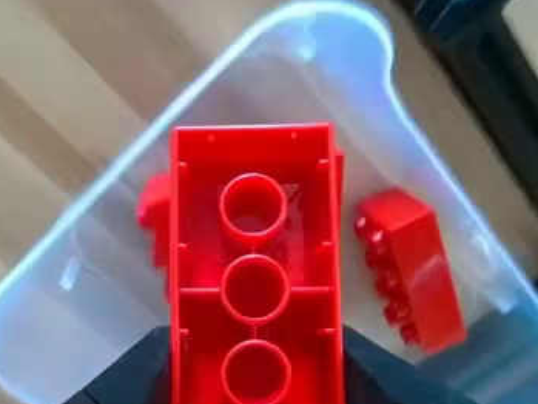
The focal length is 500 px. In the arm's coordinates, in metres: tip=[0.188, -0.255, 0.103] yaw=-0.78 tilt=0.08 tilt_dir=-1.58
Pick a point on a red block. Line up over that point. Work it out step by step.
Red block: pixel (253, 293)
Spot straight below the gripper: (252, 348)
Gap right in the image: about -0.001 m
Gap up in the image: about 0.015 m
Image right, in the arm's axes = (cos(yaw), sin(yaw)) = (cos(-0.78), sin(-0.78)) = (0.711, -0.703)
Image up, in the arm's axes = (-sin(yaw), cos(yaw)) = (0.703, 0.711)
Move = gap right * image right + gap up * image up = -0.001 * (0.711, -0.703) + 0.015 * (0.703, 0.711) = (0.010, 0.011) m
Goal = tip + move = (0.188, -0.255) + (0.010, 0.011) = (0.198, -0.244) m
Distance to move = sqrt(0.010^2 + 0.011^2) = 0.015 m
Already lined up (within 0.02 m)? 0.015 < 0.02, so yes
